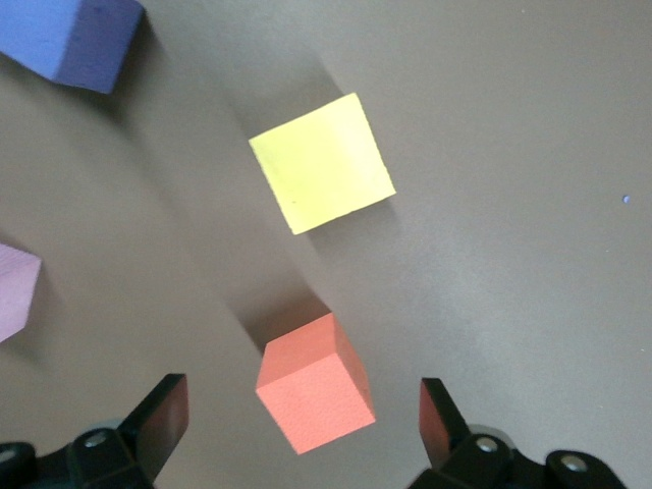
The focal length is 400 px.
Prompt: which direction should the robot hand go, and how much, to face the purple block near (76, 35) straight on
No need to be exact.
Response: 12 centimeters to the left, 17 centimeters up

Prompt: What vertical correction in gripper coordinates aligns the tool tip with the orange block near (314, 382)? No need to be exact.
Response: 3 centimeters down

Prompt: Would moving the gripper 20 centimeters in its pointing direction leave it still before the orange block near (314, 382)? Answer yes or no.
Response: no

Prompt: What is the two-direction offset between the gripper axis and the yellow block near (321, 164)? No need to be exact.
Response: 1 centimeter to the right, 10 centimeters up

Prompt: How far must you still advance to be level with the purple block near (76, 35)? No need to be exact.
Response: 6 centimeters

